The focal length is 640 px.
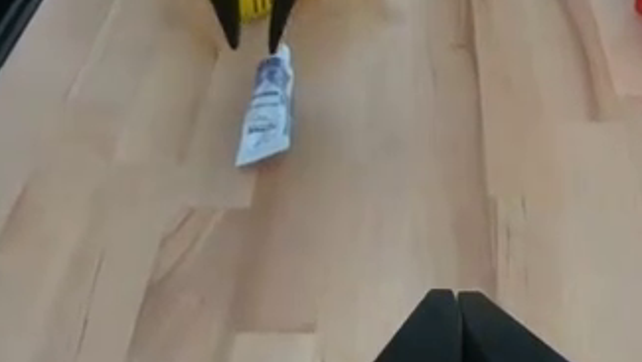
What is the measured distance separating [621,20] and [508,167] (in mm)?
181

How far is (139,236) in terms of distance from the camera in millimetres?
373

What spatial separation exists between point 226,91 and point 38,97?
12.4 cm

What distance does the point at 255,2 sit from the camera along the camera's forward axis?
1.584ft

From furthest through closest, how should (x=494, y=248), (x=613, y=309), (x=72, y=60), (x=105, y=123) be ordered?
(x=72, y=60)
(x=105, y=123)
(x=494, y=248)
(x=613, y=309)

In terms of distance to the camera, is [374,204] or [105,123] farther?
[105,123]

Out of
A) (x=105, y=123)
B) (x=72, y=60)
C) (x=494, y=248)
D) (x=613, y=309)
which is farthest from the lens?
(x=72, y=60)

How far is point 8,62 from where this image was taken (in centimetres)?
48.2

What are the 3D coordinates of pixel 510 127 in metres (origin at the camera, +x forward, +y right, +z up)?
(0.403, 0.123, 0.034)

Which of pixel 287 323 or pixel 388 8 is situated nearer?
pixel 287 323

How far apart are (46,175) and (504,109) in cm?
28.9

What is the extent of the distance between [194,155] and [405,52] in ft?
0.542

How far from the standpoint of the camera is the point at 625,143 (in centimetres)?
38.6

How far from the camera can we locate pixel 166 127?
0.427 meters

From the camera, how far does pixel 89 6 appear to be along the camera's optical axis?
51.9cm

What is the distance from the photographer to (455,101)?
422 mm

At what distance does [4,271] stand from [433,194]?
23.9 centimetres

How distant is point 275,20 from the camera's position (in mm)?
404

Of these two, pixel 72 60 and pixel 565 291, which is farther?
pixel 72 60

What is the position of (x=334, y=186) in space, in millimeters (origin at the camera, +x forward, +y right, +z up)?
(384, 9, -4)

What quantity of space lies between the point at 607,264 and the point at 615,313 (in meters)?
0.031

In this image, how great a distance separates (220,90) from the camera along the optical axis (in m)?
0.446

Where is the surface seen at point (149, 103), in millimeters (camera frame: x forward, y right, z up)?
(443, -111, 50)
